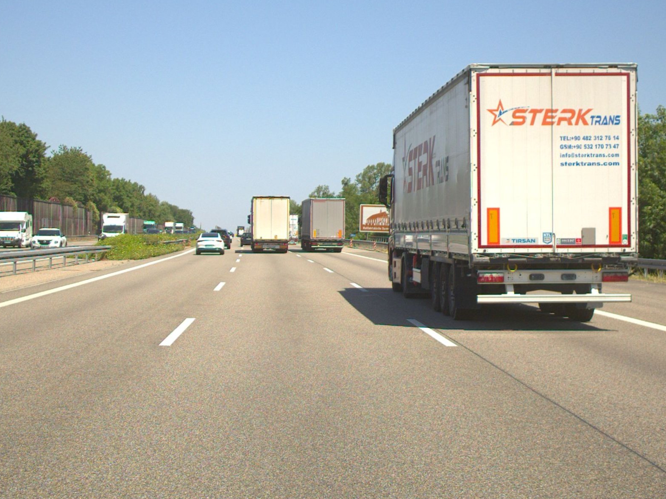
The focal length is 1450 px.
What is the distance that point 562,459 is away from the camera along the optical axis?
32.2 ft

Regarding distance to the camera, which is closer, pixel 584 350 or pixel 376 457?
pixel 376 457

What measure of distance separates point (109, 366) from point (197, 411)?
4099mm

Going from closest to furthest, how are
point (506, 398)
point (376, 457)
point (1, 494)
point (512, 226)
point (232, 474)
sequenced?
point (1, 494)
point (232, 474)
point (376, 457)
point (506, 398)
point (512, 226)

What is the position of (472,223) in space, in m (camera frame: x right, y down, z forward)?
(2.25, -0.42, 23.43)

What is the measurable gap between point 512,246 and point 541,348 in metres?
2.51

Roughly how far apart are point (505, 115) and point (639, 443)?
11.0 metres

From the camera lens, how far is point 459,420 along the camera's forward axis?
1159 cm

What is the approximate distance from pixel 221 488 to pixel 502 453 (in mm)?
2419

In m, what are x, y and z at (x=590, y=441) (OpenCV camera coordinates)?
(1.87, 1.39, 10.61)

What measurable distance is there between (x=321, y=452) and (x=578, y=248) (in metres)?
11.7

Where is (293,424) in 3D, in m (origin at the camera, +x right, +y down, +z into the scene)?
(-0.31, 1.36, 11.40)

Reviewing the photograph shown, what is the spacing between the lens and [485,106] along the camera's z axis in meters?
21.9

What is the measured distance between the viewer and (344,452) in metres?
9.95

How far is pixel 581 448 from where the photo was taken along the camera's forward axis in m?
10.3

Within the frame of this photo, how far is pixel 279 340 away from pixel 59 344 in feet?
9.85

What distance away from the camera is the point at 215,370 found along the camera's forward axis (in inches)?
617

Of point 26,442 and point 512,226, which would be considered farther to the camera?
point 512,226

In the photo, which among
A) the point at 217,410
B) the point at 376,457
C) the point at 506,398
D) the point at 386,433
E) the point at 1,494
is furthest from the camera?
the point at 506,398

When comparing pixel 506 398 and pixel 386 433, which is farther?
pixel 506 398

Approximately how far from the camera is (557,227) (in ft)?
69.9

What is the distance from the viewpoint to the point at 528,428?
37.1 ft

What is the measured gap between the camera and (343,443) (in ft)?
33.9
